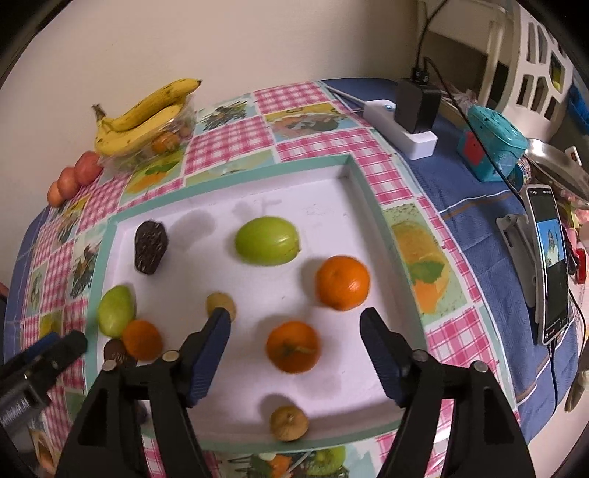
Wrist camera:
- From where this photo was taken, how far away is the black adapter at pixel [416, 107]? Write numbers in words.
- nineteen centimetres
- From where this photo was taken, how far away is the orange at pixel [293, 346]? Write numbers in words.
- twelve centimetres
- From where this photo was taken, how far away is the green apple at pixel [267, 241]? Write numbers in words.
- sixteen centimetres
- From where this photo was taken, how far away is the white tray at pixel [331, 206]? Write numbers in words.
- twenty-one centimetres
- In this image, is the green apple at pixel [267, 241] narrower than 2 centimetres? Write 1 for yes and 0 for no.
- 0
